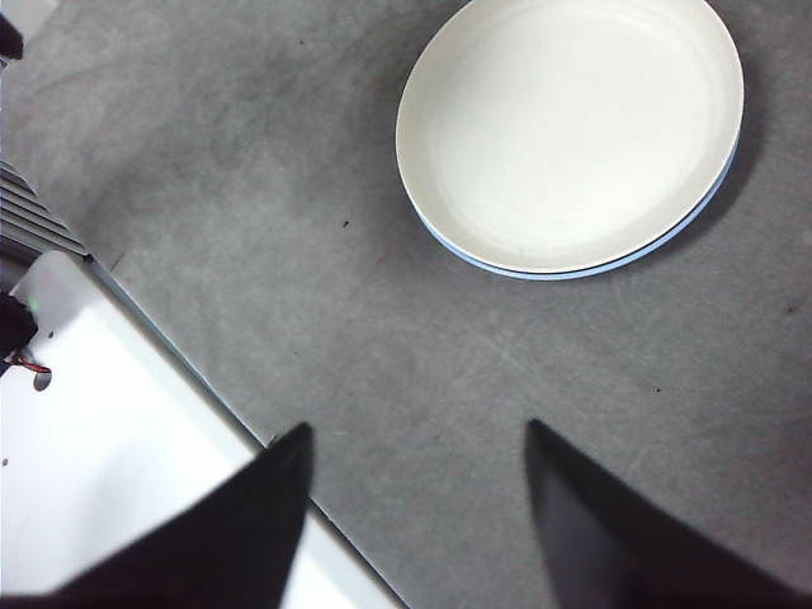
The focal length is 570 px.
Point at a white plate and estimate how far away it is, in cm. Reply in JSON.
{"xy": [571, 127], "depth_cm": 36.6}
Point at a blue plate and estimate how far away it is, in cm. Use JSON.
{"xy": [577, 272], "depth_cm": 32.4}
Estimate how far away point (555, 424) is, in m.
0.321
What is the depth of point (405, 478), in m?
0.341
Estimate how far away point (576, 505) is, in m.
0.089
